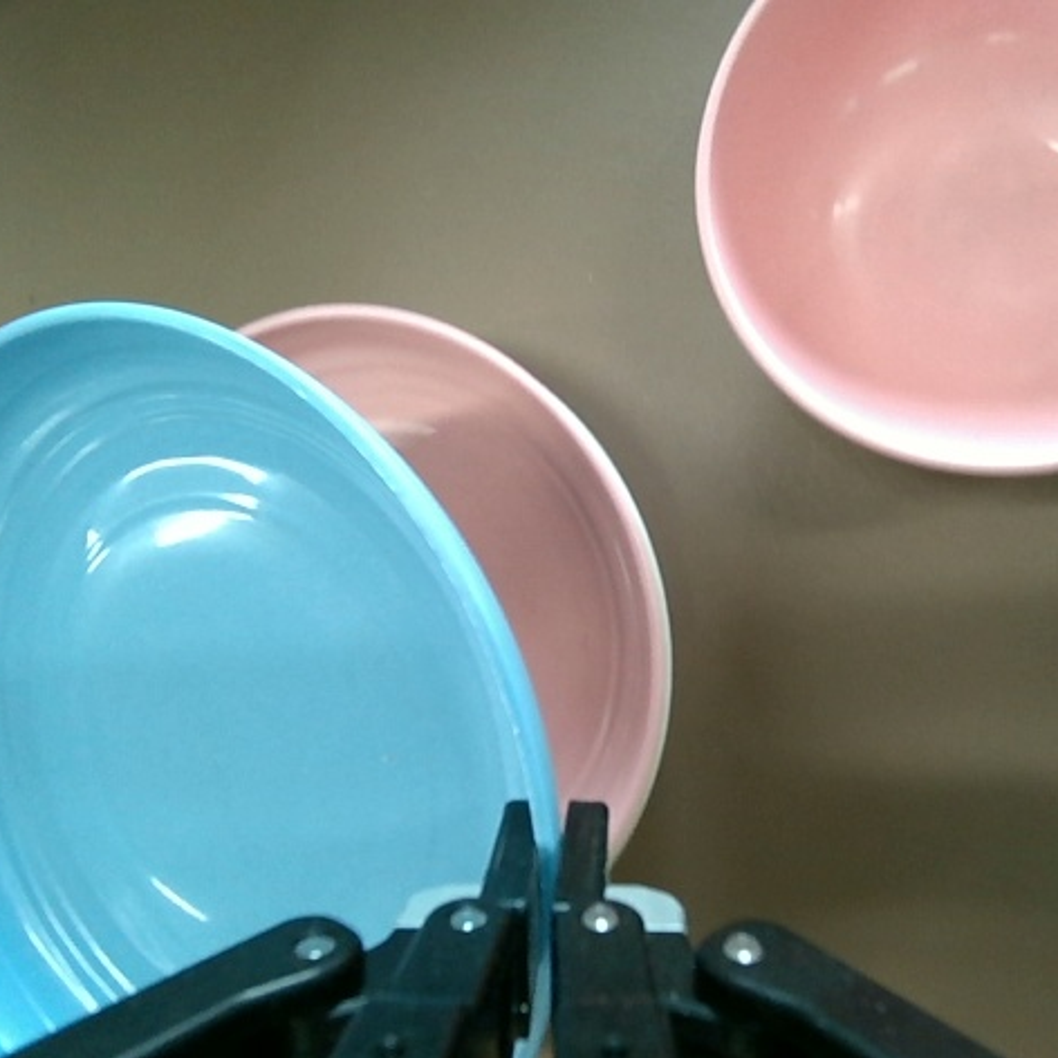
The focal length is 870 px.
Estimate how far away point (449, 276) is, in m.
0.282
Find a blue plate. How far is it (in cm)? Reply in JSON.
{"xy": [216, 695], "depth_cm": 19.4}
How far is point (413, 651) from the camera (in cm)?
17.4
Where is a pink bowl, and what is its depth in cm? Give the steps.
Pixel: (530, 487)
Edges: (365, 305), (663, 742)
Apparent size = sqrt((663 - 365)**2 + (742 - 305)**2) = 529 px
Real size ~ 15.3 cm
Distance = focal length * real size / apparent size = 870 * 15.3 / 529 = 25.2 cm
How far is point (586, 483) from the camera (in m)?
0.249
